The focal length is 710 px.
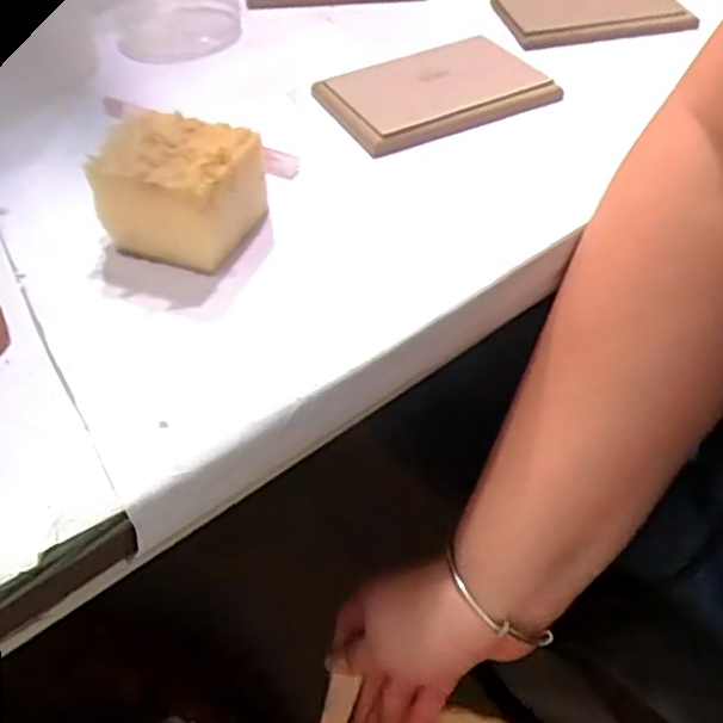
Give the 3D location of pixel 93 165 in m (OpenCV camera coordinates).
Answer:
(-0.114, -0.083, 0.301)

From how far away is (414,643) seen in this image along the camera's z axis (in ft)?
1.201

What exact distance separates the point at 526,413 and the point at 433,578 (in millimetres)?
98

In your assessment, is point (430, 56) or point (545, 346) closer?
point (545, 346)

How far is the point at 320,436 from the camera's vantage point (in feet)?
0.936

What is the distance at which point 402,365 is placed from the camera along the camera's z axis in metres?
0.296

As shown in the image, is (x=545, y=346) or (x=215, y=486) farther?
(x=545, y=346)

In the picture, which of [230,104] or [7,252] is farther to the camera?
[230,104]

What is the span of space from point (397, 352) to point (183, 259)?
10.7cm

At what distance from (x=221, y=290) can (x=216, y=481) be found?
0.304 ft

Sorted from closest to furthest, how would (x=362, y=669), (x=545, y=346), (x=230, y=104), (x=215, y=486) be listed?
1. (x=215, y=486)
2. (x=545, y=346)
3. (x=362, y=669)
4. (x=230, y=104)

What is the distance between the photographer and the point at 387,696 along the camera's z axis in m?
0.424

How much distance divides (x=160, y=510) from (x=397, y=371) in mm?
108

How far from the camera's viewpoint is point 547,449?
12.80 inches

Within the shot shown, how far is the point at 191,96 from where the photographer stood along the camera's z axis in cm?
51.5

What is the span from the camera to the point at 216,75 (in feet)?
1.646

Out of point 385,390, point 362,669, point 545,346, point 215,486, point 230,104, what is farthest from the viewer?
point 230,104

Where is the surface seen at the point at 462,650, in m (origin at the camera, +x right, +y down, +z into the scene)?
(0.051, 0.145, 0.356)

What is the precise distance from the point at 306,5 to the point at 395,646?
16.93 inches

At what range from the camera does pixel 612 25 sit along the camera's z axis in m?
0.460

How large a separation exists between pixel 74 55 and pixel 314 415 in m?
0.352

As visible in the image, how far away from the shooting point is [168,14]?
0.500 meters

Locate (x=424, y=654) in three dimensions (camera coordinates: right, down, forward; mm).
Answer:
(32, 151, 364)
